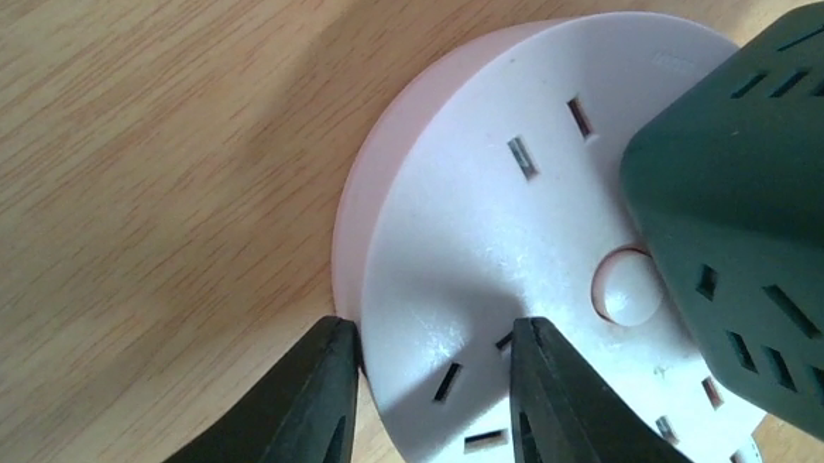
Input: If the gripper were directly over the round socket @ (505, 226) but should be over the dark green plug @ (773, 242), which way should it shift to correct the error, right or left?
Output: Right.
Input: If a crop mistakenly cut the dark green plug @ (773, 242) out of the photo, which half was removed, left or right?
Output: Right.
